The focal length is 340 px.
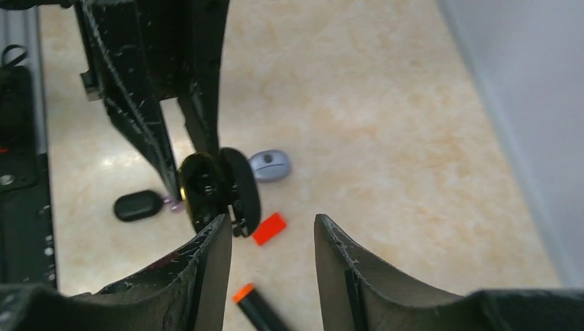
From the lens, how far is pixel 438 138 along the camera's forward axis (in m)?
0.57

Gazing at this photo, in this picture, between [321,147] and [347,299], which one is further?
[321,147]

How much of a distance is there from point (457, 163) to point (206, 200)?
492mm

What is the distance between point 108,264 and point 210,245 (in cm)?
43.7

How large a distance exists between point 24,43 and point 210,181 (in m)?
0.57

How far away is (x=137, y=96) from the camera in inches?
7.21

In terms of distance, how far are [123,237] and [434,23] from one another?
0.65m

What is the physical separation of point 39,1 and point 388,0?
0.58 m

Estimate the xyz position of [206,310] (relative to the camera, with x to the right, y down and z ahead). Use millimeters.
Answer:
(-23, 39, 90)

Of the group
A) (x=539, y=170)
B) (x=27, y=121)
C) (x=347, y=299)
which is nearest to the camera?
(x=347, y=299)

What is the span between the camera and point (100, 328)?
0.140 ft

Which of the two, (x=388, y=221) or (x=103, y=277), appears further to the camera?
(x=388, y=221)

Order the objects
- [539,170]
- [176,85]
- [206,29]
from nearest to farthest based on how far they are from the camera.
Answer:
[206,29], [176,85], [539,170]

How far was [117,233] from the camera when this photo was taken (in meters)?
0.47

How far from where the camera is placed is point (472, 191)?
0.55 m

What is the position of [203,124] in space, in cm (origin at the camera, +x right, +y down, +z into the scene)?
(-5.4, -2.5, 21.0)

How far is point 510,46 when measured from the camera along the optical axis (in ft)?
1.84

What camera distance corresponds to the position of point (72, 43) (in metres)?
0.56

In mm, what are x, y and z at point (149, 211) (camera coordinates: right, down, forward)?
(-198, 64, 468)

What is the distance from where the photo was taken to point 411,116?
1.903 ft

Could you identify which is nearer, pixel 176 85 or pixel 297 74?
pixel 176 85

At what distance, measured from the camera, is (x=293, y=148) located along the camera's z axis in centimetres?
54.0

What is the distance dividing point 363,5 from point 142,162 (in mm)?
481
